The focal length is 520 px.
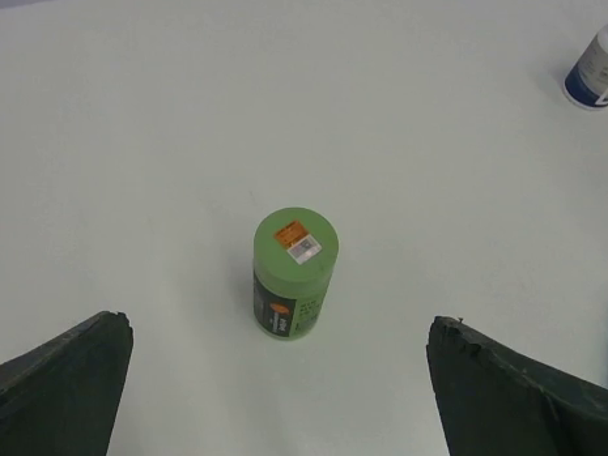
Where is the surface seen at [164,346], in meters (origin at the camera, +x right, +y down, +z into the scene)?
(-0.101, 0.086, 0.363)

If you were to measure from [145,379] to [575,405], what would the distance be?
320 millimetres

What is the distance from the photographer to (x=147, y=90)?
486 mm

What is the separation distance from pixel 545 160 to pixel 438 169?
0.104m

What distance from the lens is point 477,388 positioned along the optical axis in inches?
4.32

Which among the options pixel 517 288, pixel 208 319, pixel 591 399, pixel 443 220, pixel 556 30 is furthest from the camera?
pixel 556 30

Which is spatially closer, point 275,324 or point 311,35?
point 275,324

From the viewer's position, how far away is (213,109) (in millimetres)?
480

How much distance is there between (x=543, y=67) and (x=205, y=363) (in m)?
0.451

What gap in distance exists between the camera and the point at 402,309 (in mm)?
394

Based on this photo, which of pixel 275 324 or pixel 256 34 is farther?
pixel 256 34

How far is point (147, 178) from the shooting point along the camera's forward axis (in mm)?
435

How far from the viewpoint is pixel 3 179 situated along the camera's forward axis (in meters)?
0.423

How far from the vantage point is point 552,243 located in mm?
436

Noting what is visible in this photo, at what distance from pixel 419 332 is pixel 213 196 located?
19.9cm

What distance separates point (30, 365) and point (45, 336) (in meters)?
0.298

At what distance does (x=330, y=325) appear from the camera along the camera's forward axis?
0.382 m

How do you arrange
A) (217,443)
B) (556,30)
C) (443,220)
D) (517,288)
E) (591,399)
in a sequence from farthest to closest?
1. (556,30)
2. (443,220)
3. (517,288)
4. (217,443)
5. (591,399)

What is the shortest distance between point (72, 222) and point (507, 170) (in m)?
0.379

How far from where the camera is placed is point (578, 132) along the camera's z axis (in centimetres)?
50.3

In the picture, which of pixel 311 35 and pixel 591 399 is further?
pixel 311 35

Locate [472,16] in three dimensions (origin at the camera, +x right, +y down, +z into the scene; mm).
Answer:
(184, -230, 579)

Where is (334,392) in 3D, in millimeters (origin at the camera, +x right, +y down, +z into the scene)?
(21, 117, 357)
